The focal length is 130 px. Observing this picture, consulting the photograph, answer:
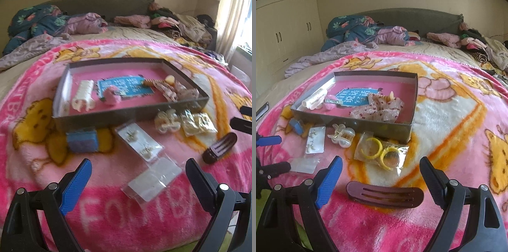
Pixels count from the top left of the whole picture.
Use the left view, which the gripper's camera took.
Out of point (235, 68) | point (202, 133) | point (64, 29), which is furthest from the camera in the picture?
point (235, 68)

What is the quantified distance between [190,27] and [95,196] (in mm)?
1995

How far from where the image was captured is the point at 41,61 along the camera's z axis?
0.400 metres

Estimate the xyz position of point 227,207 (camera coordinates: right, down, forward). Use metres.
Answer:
(0.054, 0.045, 0.042)

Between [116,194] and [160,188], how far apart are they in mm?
57

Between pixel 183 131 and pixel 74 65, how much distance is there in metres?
0.323

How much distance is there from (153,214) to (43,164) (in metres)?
0.169

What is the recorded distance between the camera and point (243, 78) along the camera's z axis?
1.010 m

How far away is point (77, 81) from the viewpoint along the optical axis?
303 millimetres

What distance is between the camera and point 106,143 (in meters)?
0.198

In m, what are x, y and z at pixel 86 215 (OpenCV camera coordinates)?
(-0.052, 0.111, 0.128)

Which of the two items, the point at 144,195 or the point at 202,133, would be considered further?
the point at 202,133

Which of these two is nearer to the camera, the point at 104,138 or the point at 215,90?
the point at 104,138

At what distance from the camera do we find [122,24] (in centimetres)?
134.7

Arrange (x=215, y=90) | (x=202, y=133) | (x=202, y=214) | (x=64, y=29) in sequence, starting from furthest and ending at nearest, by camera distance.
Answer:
(x=64, y=29)
(x=215, y=90)
(x=202, y=133)
(x=202, y=214)

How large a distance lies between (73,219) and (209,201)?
15.4 centimetres

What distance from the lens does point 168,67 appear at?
35.5 centimetres

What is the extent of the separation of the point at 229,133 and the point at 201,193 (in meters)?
0.228

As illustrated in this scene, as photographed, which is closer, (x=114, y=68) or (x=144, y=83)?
(x=144, y=83)

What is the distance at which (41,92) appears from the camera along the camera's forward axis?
10.63 inches

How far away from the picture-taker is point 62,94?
0.234 metres

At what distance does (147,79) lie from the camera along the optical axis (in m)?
0.291

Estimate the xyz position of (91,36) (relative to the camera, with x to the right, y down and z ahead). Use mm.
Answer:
(-294, -705, 819)
